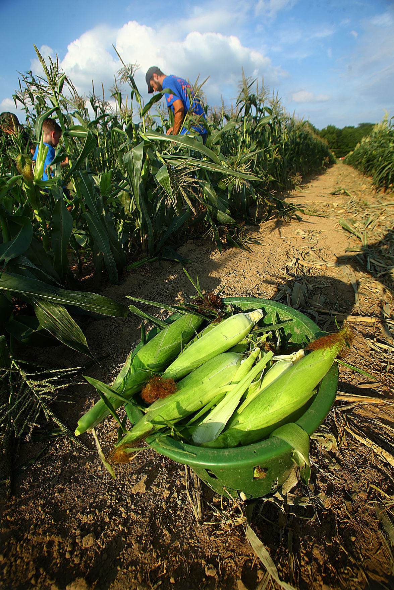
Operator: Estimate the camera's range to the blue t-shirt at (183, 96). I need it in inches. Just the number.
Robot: 119.6
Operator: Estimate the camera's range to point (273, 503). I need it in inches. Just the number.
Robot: 50.4
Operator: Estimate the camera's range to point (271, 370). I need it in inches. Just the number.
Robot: 46.4
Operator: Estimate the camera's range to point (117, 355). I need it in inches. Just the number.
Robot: 70.2
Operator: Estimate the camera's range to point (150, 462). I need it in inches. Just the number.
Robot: 54.4
